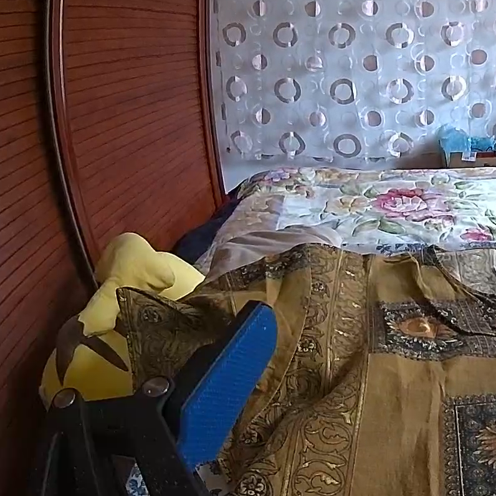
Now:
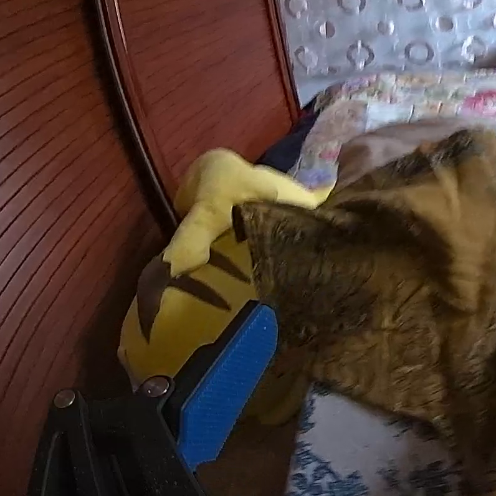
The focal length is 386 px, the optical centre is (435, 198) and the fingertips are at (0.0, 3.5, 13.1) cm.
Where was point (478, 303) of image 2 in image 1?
[268, 385]
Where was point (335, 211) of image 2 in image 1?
[182, 304]
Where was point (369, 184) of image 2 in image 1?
[221, 284]
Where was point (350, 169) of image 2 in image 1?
[215, 269]
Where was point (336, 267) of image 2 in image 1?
[180, 345]
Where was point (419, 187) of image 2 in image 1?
[249, 292]
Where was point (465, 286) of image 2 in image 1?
[262, 372]
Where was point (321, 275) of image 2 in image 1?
[170, 349]
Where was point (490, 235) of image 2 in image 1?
[288, 335]
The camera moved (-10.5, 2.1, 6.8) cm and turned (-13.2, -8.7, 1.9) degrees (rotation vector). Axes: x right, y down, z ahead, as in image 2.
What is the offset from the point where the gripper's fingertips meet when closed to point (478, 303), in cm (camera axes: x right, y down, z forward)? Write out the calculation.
Match in image 1: (268, 385)
Lens distortion: too large to triangulate
Estimated depth: about 21.6 cm
Right of the camera = (x - centre x) * depth / focal length = (478 - 435) * 21.6 / 386 = 2.4 cm
Down from the camera = (y - centre y) * depth / focal length = (303 - 198) * 21.6 / 386 = 5.9 cm
Offset = (right, down, depth) - fingertips = (2.4, 5.9, 21.6) - (0.0, 3.5, 13.1) = (2.4, 2.4, 8.5) cm
Between the fingers? no
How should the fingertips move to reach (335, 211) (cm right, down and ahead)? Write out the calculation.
Match in image 1: (182, 304)
Lens distortion: too large to triangulate
Estimated depth: about 25.6 cm
Right of the camera: about -6.8 cm
Down from the camera: about 0.9 cm
Offset = (right, down, depth) - fingertips = (-6.8, 0.9, 25.6) - (0.0, 3.5, 13.1) = (-6.8, -2.6, 12.5) cm
Between the fingers? no
